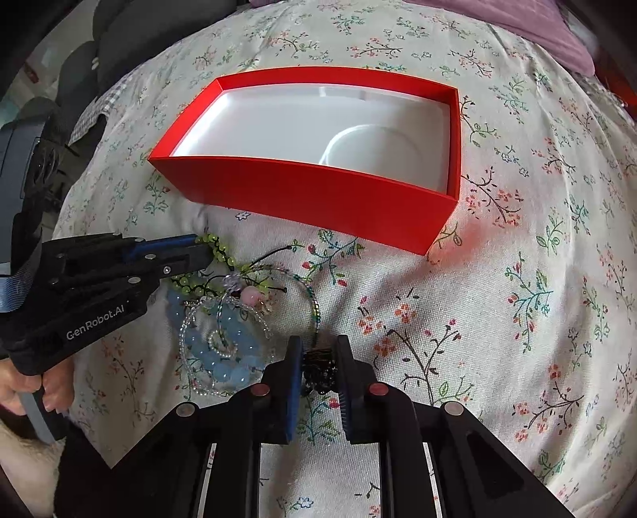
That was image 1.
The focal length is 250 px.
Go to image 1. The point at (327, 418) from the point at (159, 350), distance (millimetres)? 125 mm
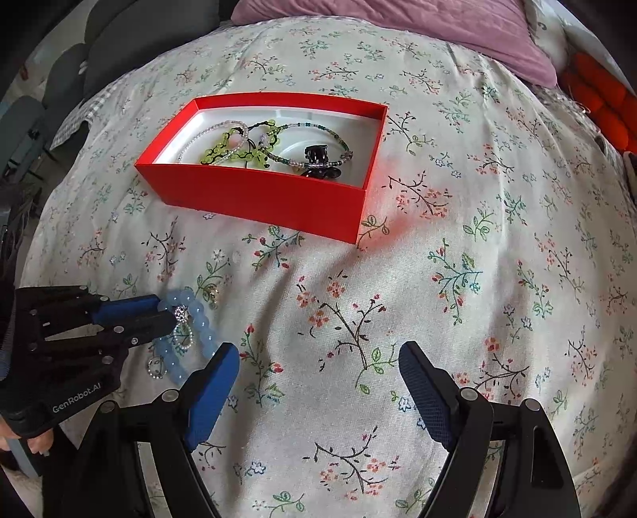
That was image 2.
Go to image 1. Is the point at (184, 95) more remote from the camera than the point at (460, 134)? yes
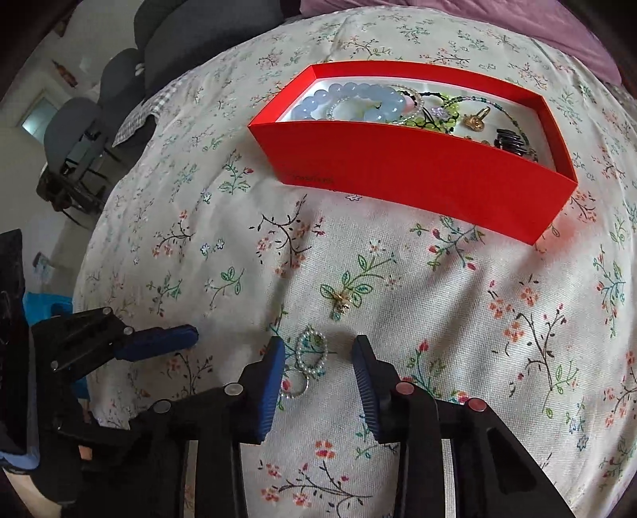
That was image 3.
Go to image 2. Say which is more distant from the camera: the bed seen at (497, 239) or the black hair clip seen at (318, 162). the bed
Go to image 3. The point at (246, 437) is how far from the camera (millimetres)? 62 mm
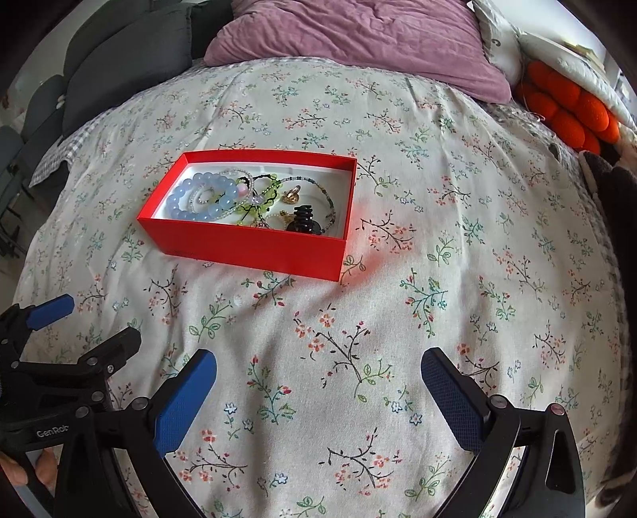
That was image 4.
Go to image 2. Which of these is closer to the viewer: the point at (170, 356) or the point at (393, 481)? the point at (393, 481)
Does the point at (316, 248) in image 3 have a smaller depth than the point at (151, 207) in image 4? yes
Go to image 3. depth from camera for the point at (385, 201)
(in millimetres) 139 mm
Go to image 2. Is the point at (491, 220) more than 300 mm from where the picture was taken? no
